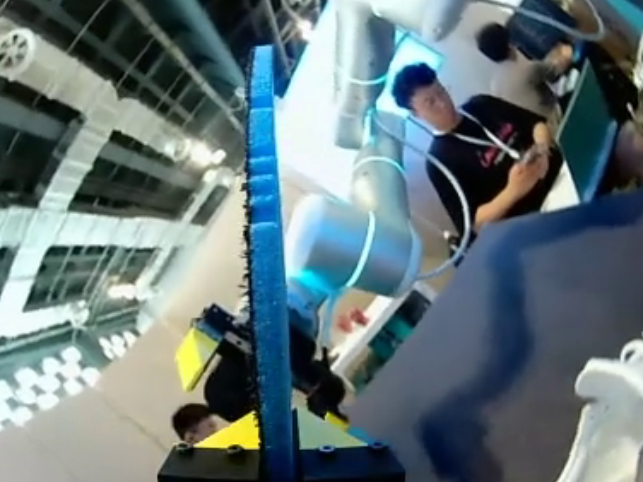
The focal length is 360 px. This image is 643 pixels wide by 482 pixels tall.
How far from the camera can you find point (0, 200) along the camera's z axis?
11.061 ft

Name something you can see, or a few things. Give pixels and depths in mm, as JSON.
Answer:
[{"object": "insole", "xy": [264, 315], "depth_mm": 73}]

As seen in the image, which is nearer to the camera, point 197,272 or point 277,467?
point 277,467

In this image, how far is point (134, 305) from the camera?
21.940 ft

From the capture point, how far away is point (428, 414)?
60.5cm

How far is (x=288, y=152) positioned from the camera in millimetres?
2244

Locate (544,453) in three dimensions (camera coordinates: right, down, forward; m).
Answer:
(0.261, 0.228, 0.298)

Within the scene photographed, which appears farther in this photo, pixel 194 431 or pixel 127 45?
pixel 127 45

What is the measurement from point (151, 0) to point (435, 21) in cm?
545.3

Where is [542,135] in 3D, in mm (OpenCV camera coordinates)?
(891, -432, 1210)

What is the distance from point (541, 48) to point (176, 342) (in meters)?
3.459

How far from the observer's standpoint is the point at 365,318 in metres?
1.915

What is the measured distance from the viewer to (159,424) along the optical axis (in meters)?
2.141

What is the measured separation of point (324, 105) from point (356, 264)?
168.2 centimetres

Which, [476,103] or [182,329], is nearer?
[476,103]

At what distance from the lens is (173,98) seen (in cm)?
551.6

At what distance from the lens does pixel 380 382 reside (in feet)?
3.123

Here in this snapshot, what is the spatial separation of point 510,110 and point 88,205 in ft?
18.780
